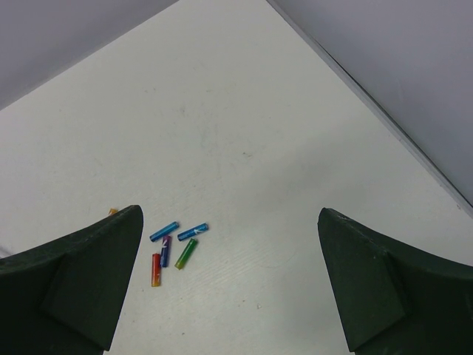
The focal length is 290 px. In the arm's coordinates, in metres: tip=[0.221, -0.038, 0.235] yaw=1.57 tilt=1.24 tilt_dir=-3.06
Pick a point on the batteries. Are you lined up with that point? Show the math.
Batteries: at (185, 254)
Where the gripper would land if lowered vertically: (276, 256)
Error right in the picture ≈ -0.119 m
Error up in the picture ≈ 0.005 m
Picture right, in the arm's axes = (cos(yaw), sin(yaw)) = (cos(1.57), sin(1.57)) = (0.001, 1.000)
Picture up, in the arm's axes = (-sin(yaw), cos(yaw)) = (-1.000, 0.001)
Move = error right × picture right + error up × picture up = -0.119 × (0.001, 1.000) + 0.005 × (-1.000, 0.001) = (-0.005, -0.119) m
New position = tip + move = (0.221, -0.038) + (-0.005, -0.119) = (0.216, -0.157) m
Distance to move = √((-0.005)² + (-0.119)²) = 0.119 m
Lined up (within 0.02 m)? 0.119 ≥ 0.02, so no
